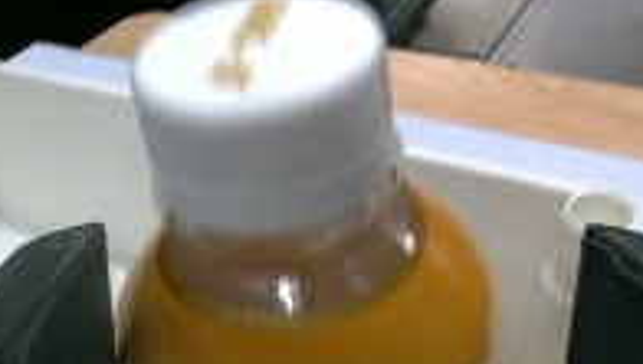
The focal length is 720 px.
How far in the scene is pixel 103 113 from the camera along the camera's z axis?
264 millimetres

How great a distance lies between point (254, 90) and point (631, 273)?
51 millimetres

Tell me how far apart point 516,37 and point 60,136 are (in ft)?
5.744

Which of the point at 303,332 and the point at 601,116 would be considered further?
the point at 601,116

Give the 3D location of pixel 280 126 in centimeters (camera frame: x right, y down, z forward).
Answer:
(-0.4, -0.5, 6.7)

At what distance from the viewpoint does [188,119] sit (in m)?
0.069

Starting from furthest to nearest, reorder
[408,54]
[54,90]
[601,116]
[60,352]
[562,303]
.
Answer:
[408,54], [601,116], [54,90], [562,303], [60,352]

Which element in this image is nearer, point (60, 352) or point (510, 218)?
point (60, 352)

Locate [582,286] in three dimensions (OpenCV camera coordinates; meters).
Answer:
(0.035, 0.014, 0.096)

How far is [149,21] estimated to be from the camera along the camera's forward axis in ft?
1.802

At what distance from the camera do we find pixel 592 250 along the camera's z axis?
3.68 inches

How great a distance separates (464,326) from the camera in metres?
0.084

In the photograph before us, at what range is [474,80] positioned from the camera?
17.09 inches

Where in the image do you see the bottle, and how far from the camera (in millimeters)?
(310, 349), 77 millimeters

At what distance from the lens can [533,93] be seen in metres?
0.416

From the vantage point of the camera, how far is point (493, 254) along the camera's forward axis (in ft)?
0.689

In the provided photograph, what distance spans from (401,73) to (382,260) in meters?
0.376

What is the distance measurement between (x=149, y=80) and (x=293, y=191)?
1.8 centimetres
